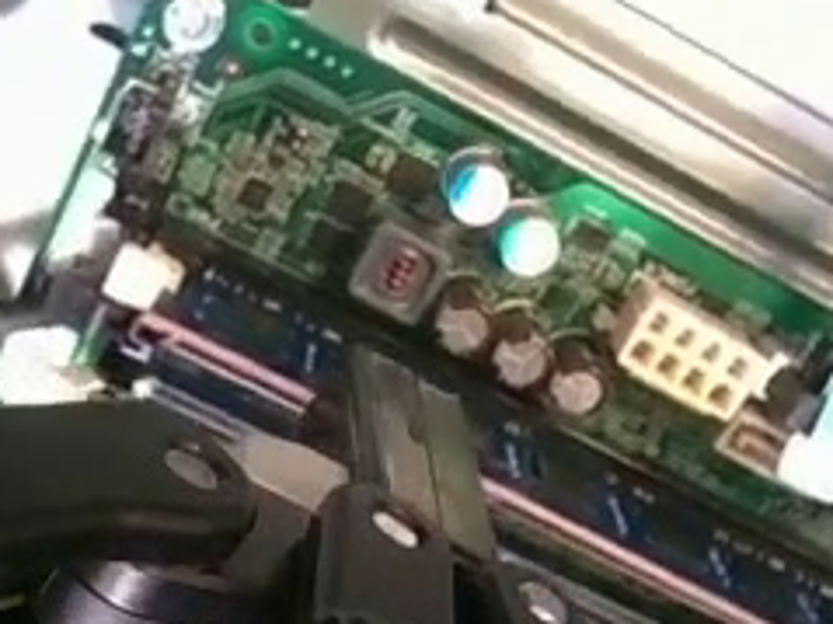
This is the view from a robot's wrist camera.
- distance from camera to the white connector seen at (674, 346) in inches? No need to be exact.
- Approx. 7 inches
